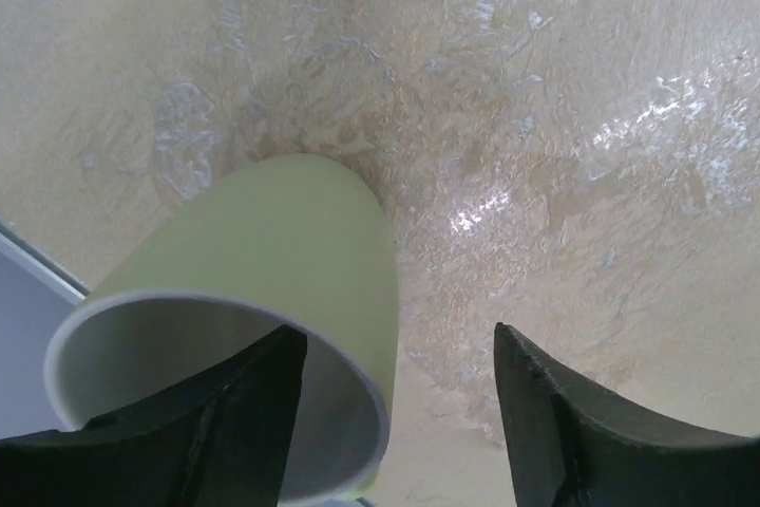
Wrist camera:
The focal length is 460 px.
### How far would the fingers have to move in a straight line to touch the pale green cup at (272, 254)? Answer in inches. No need to be exact.
About 2 in.

